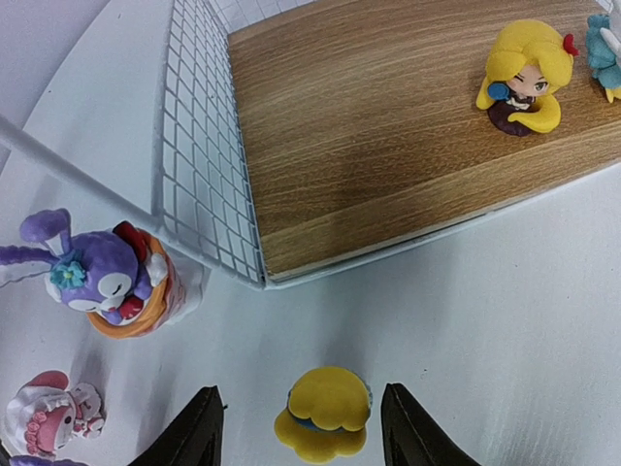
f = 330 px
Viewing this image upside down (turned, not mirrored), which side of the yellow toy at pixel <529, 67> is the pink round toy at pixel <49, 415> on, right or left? Right
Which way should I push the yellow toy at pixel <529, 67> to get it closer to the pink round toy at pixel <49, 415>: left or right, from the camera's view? Left
